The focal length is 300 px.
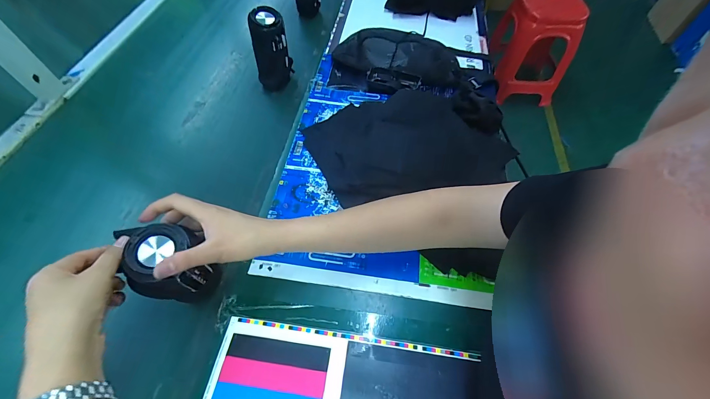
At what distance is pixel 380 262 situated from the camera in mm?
440

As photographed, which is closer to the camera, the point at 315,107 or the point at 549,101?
the point at 315,107

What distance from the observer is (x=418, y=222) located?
0.369 m

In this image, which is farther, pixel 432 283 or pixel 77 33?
pixel 77 33

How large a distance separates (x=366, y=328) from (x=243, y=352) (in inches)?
6.14

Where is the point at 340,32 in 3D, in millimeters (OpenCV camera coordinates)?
(-37, -415, 749)

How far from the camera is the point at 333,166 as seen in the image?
20.15 inches

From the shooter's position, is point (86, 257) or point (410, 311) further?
point (410, 311)

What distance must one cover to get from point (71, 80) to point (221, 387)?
2.298 ft

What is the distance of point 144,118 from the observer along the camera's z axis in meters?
0.706

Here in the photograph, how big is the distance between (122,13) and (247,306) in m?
1.315

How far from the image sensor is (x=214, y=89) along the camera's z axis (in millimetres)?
644

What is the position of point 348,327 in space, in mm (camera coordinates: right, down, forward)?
(-8, 167, 391)

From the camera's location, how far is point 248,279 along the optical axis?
1.396 feet

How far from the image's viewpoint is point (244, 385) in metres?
0.354

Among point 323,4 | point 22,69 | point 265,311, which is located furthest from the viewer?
point 323,4

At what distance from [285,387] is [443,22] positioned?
2.755 ft

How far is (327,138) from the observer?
0.543 metres

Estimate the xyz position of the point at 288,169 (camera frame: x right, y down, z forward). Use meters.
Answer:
(-0.118, -0.053, 0.529)

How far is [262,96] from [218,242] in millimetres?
421

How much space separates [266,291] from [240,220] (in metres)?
0.124

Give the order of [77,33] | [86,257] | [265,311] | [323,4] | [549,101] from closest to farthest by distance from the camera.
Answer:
[86,257] < [265,311] < [323,4] < [77,33] < [549,101]

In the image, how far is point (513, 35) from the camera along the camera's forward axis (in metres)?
1.307
